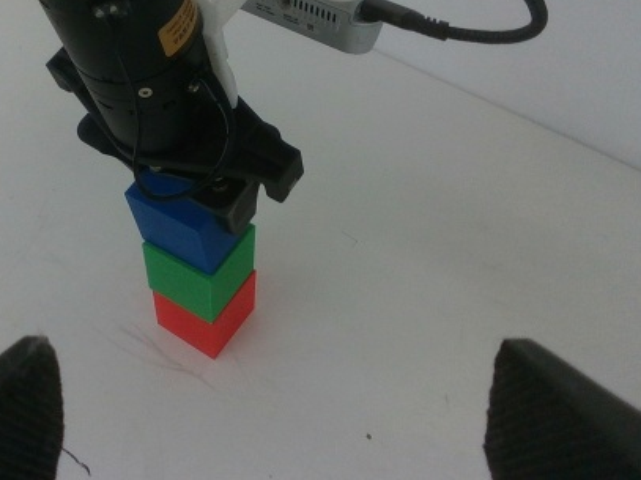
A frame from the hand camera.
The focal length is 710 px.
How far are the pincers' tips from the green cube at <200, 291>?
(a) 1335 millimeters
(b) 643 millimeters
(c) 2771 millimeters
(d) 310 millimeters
d
